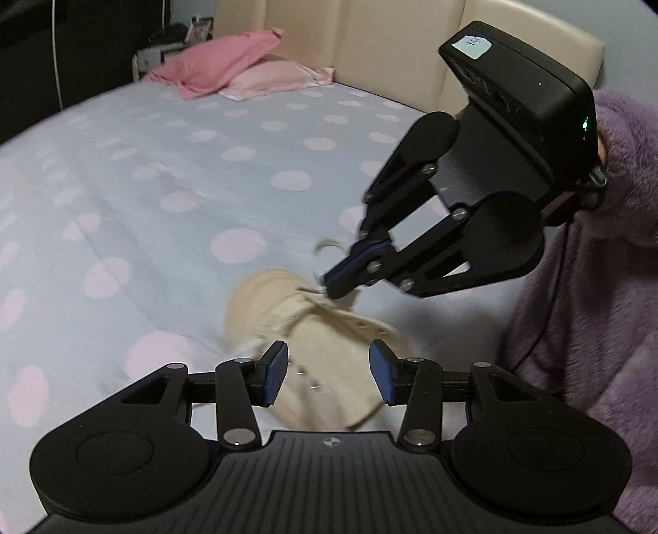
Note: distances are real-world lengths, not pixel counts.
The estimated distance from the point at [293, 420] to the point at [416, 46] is 44in.
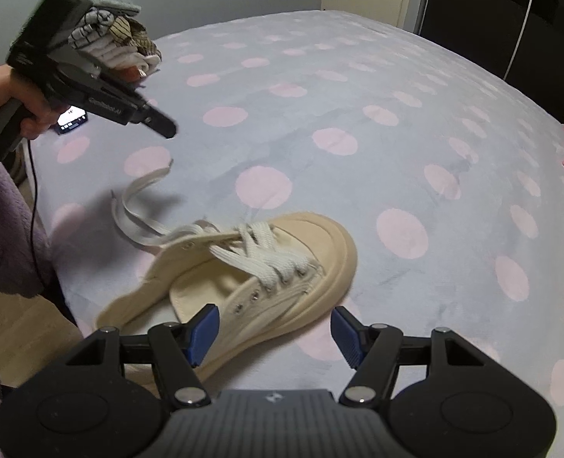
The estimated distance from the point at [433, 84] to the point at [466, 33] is 69in.
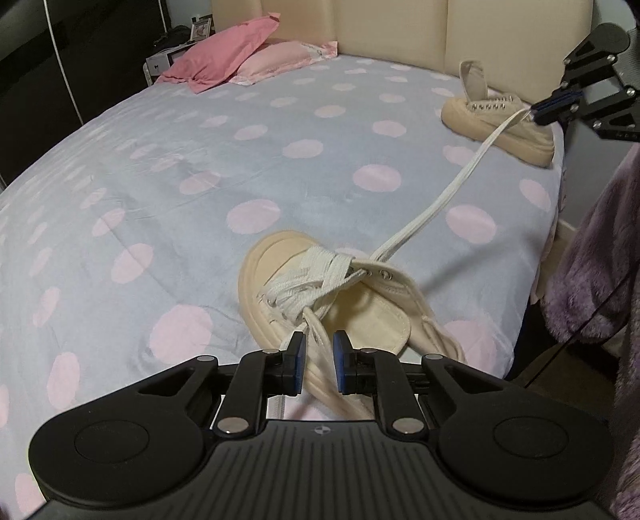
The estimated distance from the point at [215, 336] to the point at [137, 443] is 10in.
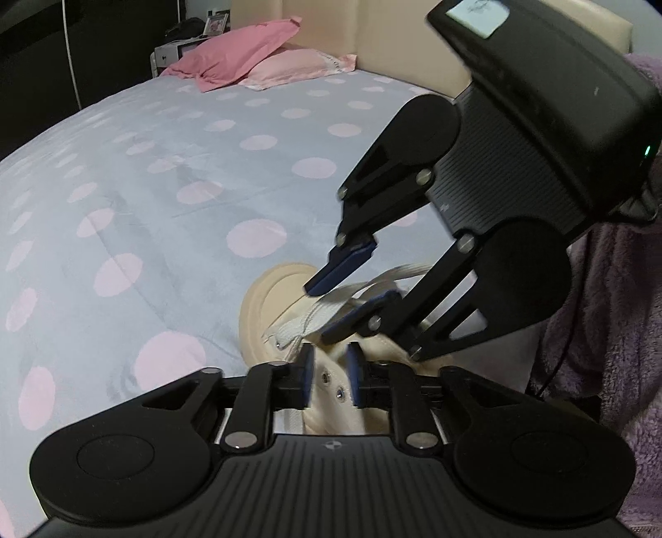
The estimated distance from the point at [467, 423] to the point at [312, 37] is 56in.
